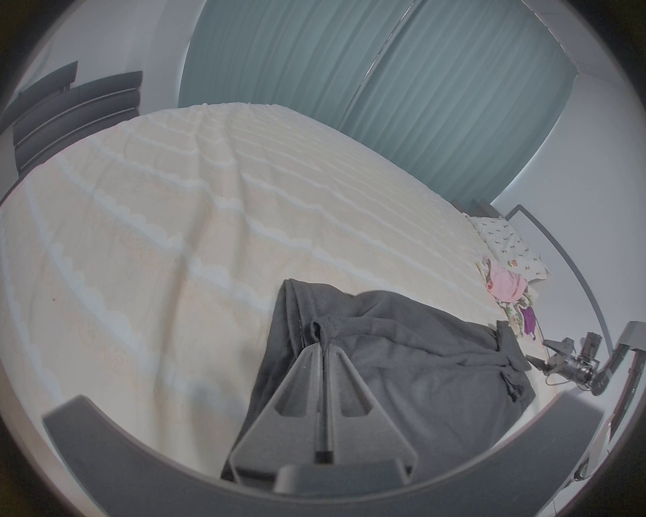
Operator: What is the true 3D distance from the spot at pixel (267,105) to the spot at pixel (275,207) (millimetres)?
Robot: ~991 millimetres
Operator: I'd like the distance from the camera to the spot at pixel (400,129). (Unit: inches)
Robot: Close to 44.6 inches.
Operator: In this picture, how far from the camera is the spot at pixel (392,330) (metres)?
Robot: Its depth is about 0.159 metres.
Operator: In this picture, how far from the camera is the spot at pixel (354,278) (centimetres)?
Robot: Looks like 19.8 centimetres.
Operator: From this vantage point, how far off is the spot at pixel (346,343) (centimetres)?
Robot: I'd estimate 13.5 centimetres.
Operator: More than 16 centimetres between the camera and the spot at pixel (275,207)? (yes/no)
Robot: Yes
